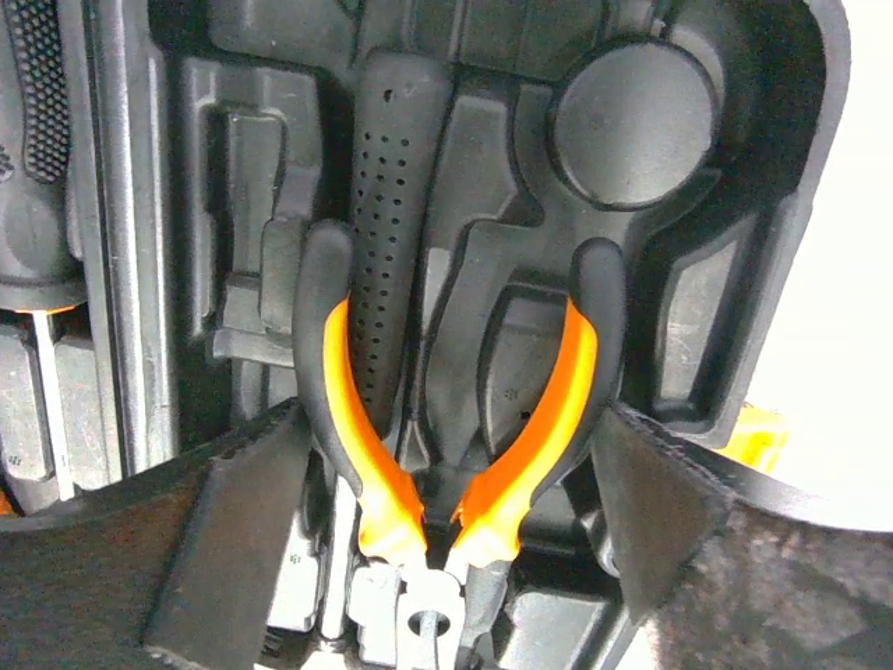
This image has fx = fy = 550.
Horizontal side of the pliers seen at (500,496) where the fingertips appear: left
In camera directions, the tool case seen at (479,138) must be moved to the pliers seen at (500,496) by 0.6 cm to the right, 8.3 cm down and 1.2 cm forward.
